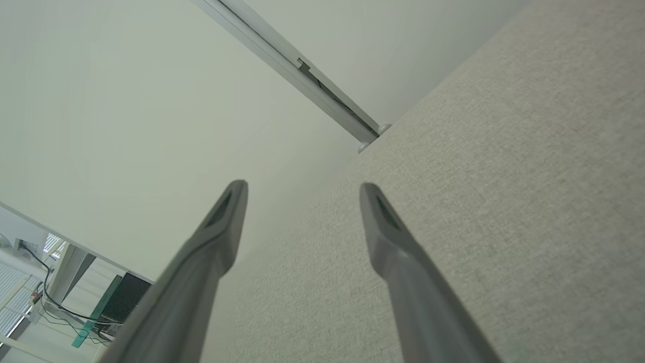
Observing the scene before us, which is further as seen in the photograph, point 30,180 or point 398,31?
point 30,180

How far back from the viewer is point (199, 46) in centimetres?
60.0

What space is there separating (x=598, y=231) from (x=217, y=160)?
0.754m

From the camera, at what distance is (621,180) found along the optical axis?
157mm

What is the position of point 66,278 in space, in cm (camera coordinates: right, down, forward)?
(-127.6, 48.5, 132.8)

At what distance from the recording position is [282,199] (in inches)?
32.88

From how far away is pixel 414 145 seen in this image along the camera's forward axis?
1.076 ft

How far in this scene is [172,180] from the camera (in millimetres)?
803

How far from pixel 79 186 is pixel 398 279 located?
1.072m

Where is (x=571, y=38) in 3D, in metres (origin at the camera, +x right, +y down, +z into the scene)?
(0.214, -0.123, 0.243)

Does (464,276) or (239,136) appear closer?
(464,276)

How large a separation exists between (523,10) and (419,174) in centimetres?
23.9

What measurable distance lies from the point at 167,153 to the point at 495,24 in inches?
32.44

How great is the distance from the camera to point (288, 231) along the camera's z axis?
458 millimetres

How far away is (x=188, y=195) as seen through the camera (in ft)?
2.738

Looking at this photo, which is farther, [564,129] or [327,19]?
[327,19]

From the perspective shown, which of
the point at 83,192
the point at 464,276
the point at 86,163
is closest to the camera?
the point at 464,276

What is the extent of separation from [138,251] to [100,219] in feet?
0.559

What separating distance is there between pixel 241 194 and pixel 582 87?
253 mm

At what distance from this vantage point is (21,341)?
201.1 cm

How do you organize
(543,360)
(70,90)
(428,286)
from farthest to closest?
1. (70,90)
2. (543,360)
3. (428,286)

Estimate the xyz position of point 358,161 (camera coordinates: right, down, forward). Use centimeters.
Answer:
(5.3, -2.9, 42.6)

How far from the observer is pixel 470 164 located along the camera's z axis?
0.245 meters
